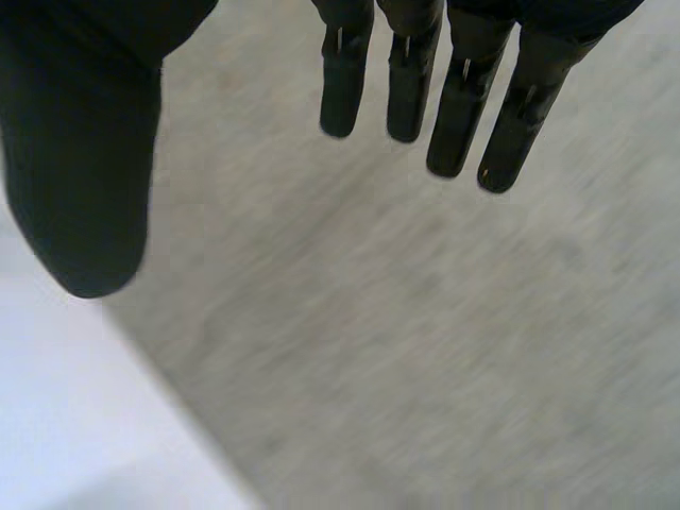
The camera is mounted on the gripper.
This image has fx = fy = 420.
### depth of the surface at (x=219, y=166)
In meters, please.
Approximately 0.678 meters.

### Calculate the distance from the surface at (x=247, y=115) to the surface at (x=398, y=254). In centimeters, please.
Approximately 33.7 centimeters.

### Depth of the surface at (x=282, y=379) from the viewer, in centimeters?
Approximately 61.1 centimeters.

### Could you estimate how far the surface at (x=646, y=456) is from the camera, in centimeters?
Approximately 52.8 centimeters.

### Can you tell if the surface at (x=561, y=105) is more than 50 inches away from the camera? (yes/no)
No.

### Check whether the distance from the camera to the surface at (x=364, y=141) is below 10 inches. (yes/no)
No.

